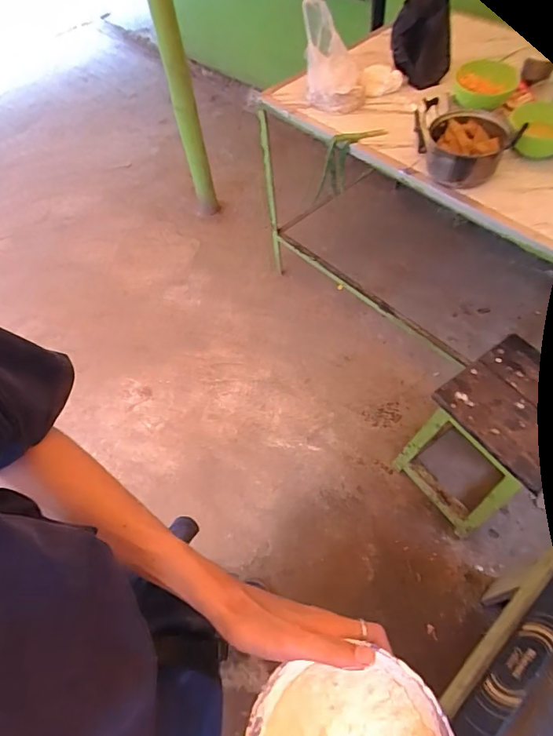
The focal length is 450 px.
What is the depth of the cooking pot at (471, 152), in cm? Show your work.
Endpoints: (427, 129), (525, 129)
Actual size ≈ 23.9 cm
Size in pixels = 525 - 427 = 98 px
Depth = focal length × actual size / size in pixels = 450 × 23.9 / 98 = 109.7 cm
